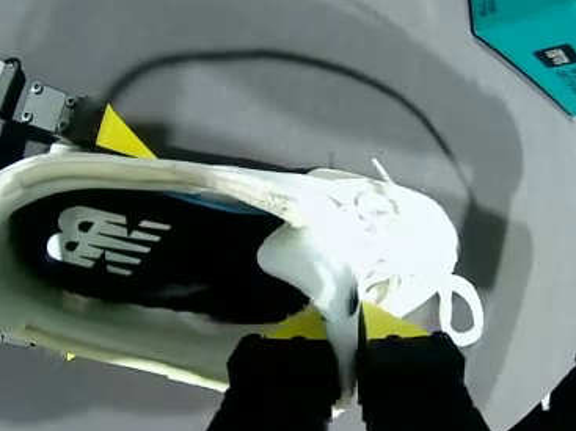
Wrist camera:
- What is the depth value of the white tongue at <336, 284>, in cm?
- 10.9 centimeters
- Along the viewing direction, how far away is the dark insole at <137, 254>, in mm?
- 147 millimeters
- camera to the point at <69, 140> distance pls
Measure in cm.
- 13.1 centimeters
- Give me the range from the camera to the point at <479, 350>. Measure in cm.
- 33.4 centimeters
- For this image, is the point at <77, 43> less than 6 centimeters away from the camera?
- no
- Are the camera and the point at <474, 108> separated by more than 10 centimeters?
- yes
